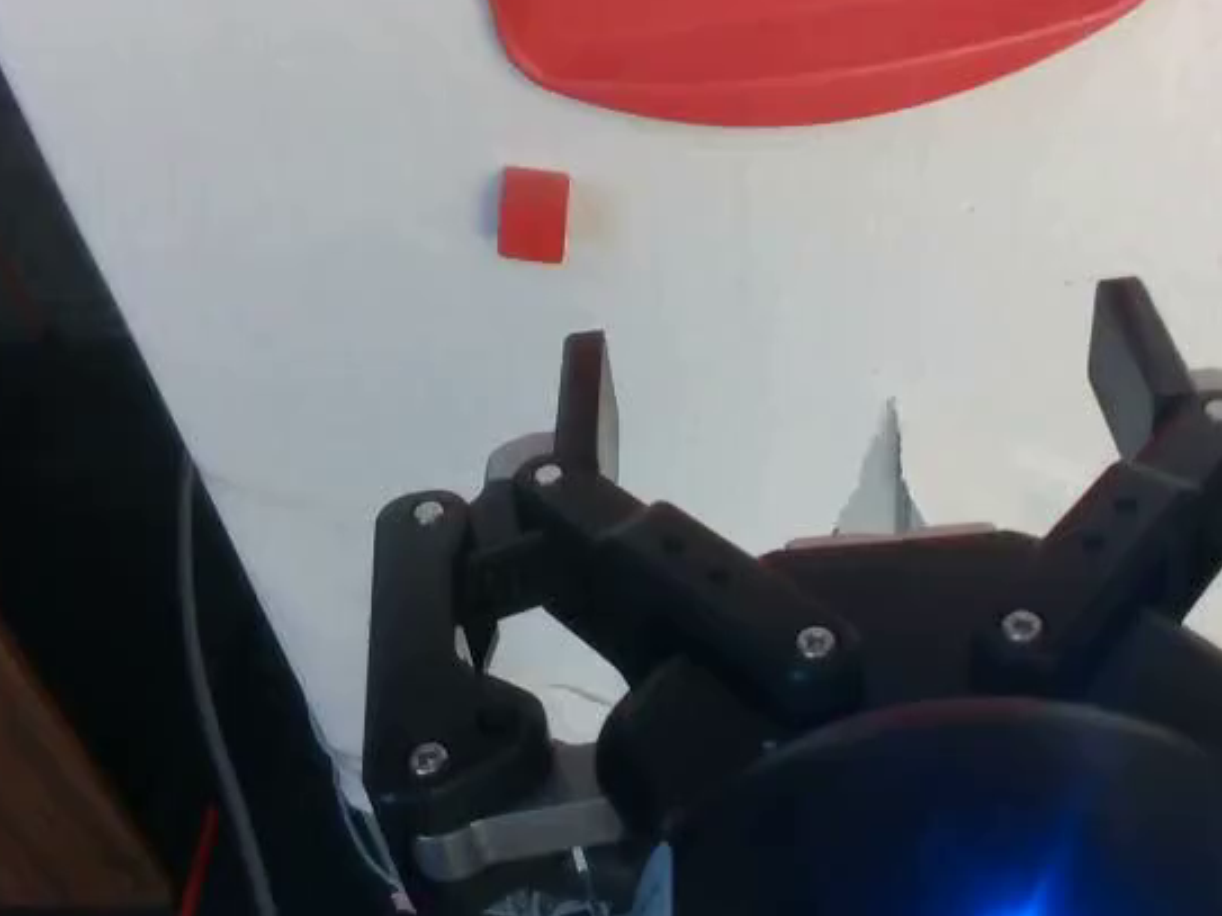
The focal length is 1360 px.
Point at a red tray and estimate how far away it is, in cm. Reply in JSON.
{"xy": [818, 25], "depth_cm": 54.5}
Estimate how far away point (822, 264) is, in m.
0.64
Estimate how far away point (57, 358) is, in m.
1.71
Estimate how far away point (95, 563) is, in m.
1.89
